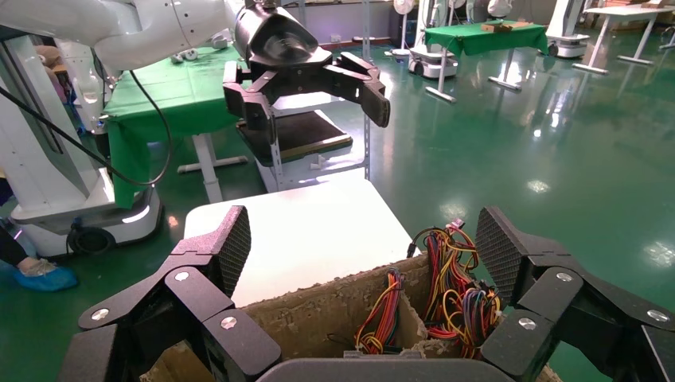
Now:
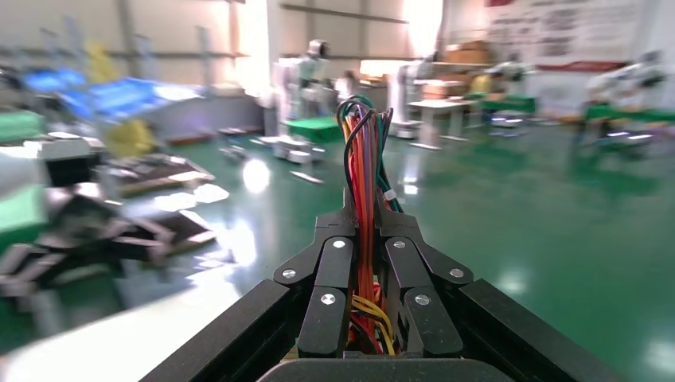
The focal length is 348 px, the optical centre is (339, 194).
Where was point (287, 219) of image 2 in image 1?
[415, 135]
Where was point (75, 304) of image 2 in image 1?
[226, 185]
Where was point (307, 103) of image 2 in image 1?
[452, 9]
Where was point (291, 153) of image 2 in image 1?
[424, 66]
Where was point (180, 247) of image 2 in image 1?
[312, 147]
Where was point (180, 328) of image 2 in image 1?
[323, 214]
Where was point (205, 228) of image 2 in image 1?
[339, 131]
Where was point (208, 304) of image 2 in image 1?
[349, 198]
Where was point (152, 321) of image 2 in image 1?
[298, 204]
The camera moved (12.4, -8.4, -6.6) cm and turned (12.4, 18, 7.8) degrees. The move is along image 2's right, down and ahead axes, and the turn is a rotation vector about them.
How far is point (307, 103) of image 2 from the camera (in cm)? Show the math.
Match in image 1: (452, 9)
Lens distortion: small
With the camera's turn undone = (452, 9) rotated by (-12.4, -18, -7.8) degrees = (316, 97)
Parallax in x = 316 - 307 = 9 px, too small to triangulate
Estimated depth ≈ 452.5 cm
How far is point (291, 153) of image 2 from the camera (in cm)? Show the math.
Match in image 1: (424, 66)
Lens distortion: small
With the camera's turn undone = (424, 66) rotated by (-12.4, -18, -7.8) degrees = (300, 146)
Parallax in x = 300 - 291 = 9 px, too small to triangulate
Estimated depth ≈ 462.1 cm
